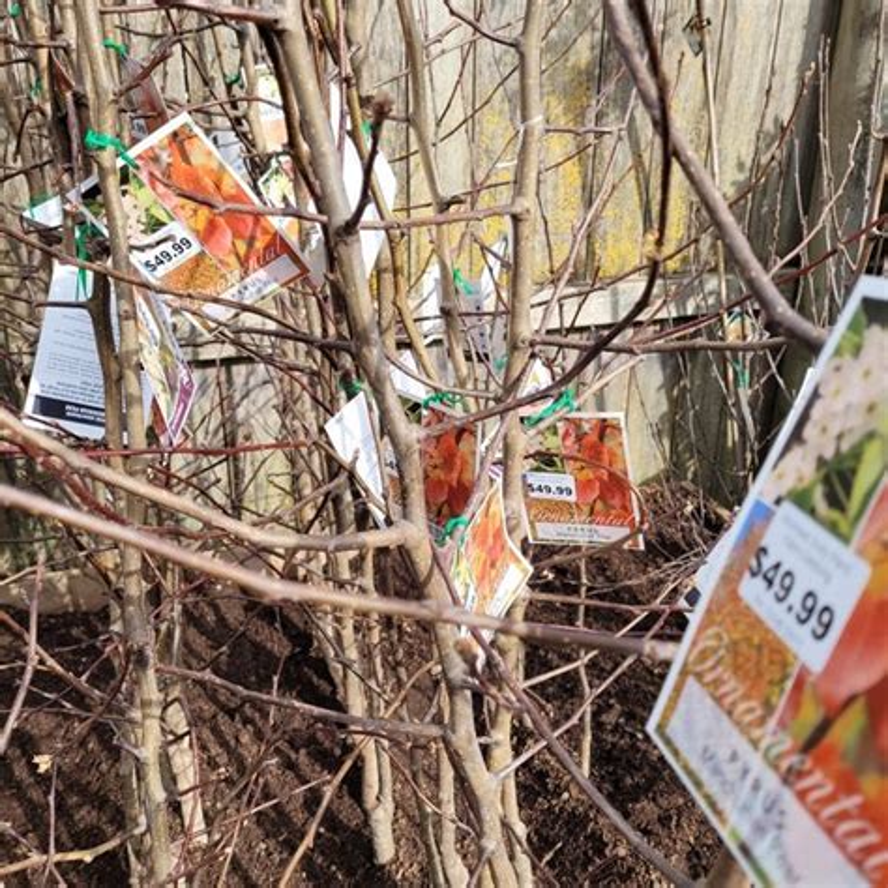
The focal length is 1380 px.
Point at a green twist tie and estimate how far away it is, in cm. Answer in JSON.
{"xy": [553, 407], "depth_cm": 105.3}
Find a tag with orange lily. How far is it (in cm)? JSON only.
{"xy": [197, 223], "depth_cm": 97.7}
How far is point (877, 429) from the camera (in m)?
0.610
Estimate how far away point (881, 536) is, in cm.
60.2
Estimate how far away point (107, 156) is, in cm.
93.9
